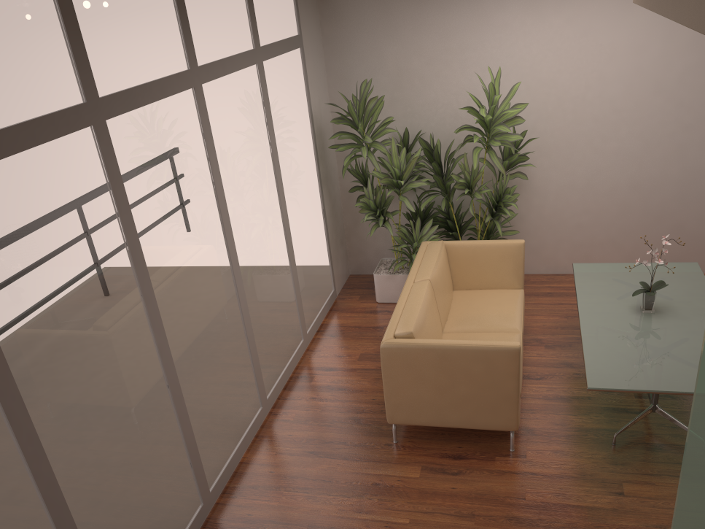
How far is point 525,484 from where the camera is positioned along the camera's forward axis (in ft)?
12.6

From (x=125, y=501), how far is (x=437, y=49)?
4.68 metres

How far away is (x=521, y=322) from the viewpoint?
4.91m

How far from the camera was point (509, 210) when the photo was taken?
5.82m

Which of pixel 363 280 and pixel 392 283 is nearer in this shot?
pixel 392 283

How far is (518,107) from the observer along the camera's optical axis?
5.46 metres

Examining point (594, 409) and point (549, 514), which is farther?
point (594, 409)

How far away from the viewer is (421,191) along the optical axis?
6589 millimetres

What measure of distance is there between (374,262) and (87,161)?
14.4ft

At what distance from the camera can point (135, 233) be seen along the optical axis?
10.6ft

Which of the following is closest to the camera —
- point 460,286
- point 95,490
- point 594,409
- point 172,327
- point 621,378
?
point 95,490

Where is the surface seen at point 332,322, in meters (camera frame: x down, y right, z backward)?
(0.56, -0.19, -6.12)

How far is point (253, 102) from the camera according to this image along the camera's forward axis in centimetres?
468

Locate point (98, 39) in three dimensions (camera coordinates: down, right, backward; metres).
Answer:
(-1.02, -1.15, -3.02)

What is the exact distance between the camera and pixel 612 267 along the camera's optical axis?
5264 millimetres

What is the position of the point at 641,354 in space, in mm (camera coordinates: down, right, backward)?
(565, 1814, -4045)

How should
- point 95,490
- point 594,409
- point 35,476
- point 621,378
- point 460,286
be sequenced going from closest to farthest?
point 35,476
point 95,490
point 621,378
point 594,409
point 460,286

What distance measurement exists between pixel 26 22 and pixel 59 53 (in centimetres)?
19

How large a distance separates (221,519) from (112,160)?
2.22 m

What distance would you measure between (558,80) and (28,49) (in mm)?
4581

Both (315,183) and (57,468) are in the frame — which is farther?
(315,183)

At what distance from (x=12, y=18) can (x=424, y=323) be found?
283 cm

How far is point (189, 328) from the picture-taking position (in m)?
3.72
